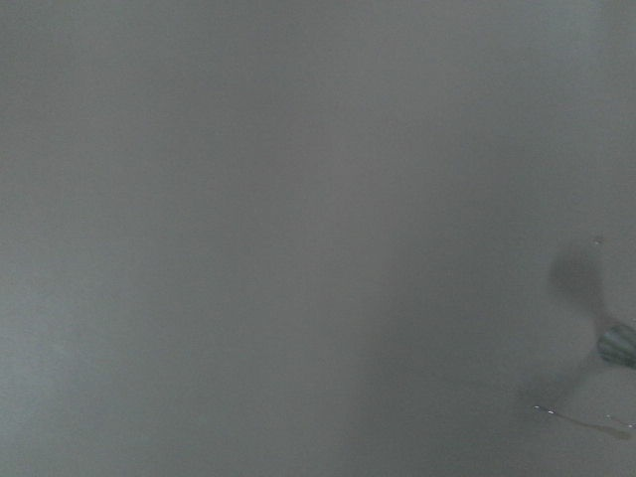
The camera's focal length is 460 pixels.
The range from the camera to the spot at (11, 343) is 0.456 metres.
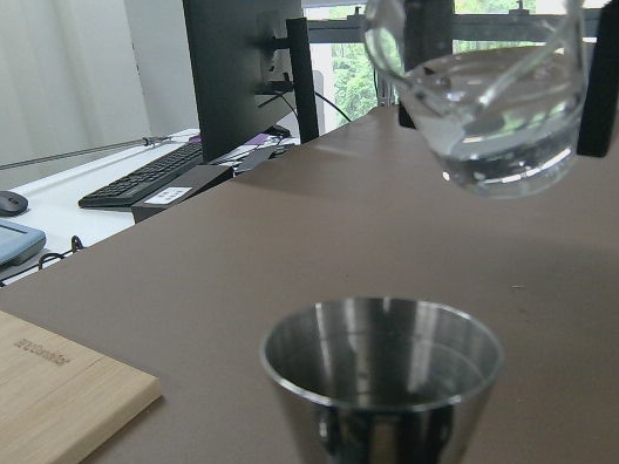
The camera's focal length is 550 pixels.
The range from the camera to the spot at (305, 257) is 0.634 metres.
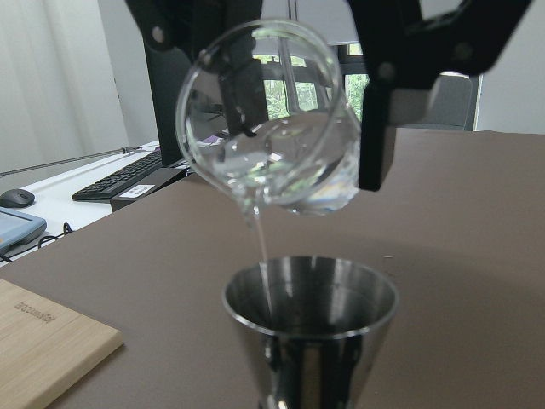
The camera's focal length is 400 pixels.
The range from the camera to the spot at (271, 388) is 0.172 metres.
